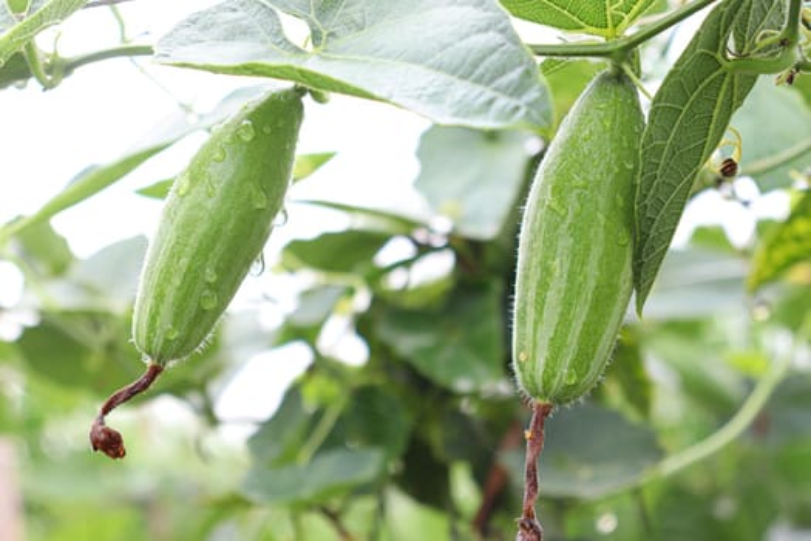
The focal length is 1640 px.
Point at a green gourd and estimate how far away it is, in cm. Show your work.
Location: (207, 240)
Opposite edges: (99, 450), (288, 88)
Span in pixels = √((288 − 99)² + (450 − 88)²) = 408 px
Physical span ≈ 7.8 cm
Depth = focal length × physical span / span in pixels = 1640 × 7.8 / 408 = 31.4 cm
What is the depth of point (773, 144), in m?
0.42
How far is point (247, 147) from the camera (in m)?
0.32
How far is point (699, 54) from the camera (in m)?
0.30
